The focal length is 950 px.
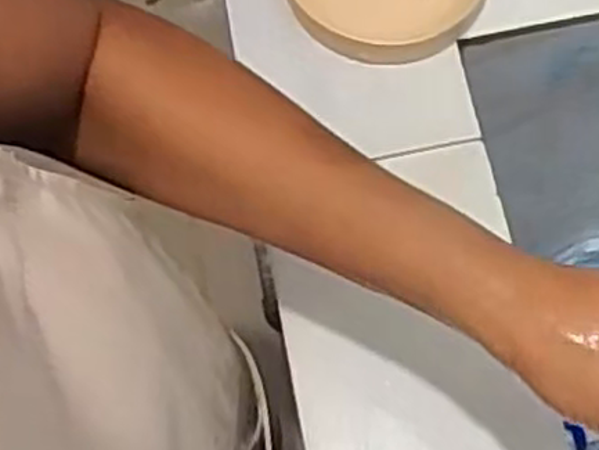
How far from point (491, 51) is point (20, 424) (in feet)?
1.35

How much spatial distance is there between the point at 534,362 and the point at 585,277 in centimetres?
3.5

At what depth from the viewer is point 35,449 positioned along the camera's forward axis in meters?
0.24

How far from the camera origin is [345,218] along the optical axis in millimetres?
353

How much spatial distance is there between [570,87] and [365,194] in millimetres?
318

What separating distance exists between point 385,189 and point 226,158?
62 millimetres

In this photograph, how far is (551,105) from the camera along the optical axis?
636 millimetres

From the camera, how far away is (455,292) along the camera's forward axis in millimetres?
336

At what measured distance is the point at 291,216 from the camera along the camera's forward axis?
0.36 meters

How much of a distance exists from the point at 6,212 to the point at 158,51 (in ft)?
0.42

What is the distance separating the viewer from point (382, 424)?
1.578ft

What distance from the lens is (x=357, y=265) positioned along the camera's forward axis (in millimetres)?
358

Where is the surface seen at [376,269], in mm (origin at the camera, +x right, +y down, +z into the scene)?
(29, 16, 354)

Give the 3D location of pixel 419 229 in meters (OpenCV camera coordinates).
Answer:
(0.044, 0.001, 0.344)

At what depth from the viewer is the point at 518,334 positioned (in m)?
0.33

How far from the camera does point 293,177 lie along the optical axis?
0.36m

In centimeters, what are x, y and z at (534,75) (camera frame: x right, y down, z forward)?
(15.4, -9.7, 60.3)
